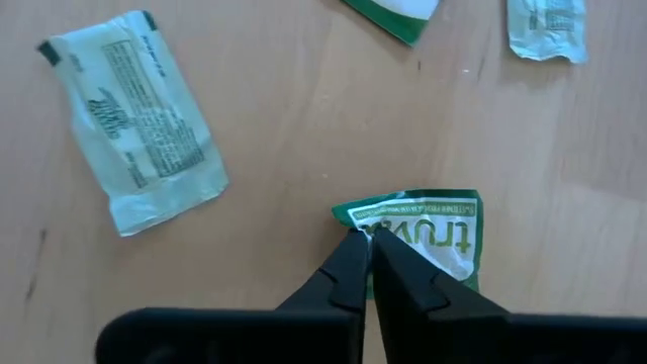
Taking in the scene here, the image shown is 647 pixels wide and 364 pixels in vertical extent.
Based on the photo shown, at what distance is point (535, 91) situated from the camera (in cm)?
12.4

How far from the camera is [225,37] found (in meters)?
0.104

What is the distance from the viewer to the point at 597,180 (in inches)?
5.04

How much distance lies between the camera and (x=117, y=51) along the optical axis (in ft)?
0.319

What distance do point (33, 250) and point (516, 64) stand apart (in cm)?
17.1

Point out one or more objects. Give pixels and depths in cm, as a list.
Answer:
- desk [273, 121]: 10.6 cm
- green-and-white packet [425, 238]: 10.9 cm

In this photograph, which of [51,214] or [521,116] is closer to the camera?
[51,214]

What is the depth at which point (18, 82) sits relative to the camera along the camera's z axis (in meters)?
0.094

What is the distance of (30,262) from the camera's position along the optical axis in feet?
0.305

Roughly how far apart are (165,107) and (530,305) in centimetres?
14.5

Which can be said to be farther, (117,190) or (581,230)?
(581,230)

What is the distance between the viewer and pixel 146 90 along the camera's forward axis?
99mm

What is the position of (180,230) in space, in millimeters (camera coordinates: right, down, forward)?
(-45, 14, 100)

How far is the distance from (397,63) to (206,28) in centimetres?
6.4

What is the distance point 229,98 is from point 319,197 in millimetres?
43

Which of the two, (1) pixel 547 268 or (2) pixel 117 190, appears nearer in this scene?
(2) pixel 117 190

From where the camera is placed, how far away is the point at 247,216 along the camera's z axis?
0.341 ft

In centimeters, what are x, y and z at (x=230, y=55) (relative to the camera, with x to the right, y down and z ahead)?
(-3.1, -4.2, 10.4)
